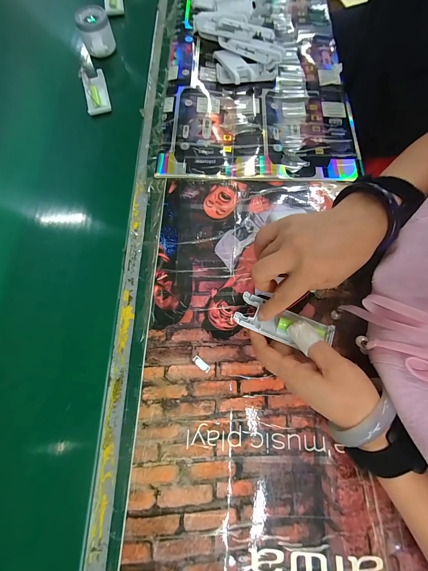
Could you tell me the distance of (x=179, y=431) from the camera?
0.925 feet

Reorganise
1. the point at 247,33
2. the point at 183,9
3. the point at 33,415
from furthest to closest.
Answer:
1. the point at 33,415
2. the point at 183,9
3. the point at 247,33

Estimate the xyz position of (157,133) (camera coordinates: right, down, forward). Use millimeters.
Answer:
(-93, -248, 420)

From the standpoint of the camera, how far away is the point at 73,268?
28.28 inches

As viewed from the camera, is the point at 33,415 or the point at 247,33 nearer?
the point at 247,33

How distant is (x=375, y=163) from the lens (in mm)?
732

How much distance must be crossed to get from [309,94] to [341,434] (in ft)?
1.703

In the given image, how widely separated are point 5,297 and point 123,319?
524 millimetres

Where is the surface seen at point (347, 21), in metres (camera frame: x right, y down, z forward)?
(0.278, -0.552, 0.536)

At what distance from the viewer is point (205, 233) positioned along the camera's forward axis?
14.29 inches

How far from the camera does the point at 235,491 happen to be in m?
0.264

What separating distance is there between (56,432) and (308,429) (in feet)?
2.307

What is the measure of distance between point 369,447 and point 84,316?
2.276ft

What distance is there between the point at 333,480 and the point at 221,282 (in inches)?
9.74

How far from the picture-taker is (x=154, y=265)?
346mm

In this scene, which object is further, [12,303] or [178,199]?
[12,303]

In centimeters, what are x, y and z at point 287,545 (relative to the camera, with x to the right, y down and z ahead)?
(7.2, 25.4, 25.0)

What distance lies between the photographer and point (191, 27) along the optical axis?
51.0cm

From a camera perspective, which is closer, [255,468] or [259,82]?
[255,468]

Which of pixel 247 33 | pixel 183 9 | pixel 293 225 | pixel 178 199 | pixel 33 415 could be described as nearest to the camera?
pixel 293 225

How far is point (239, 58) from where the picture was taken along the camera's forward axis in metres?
0.454

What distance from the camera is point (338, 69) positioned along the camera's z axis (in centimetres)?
46.5

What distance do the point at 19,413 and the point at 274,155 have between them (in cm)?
81.4
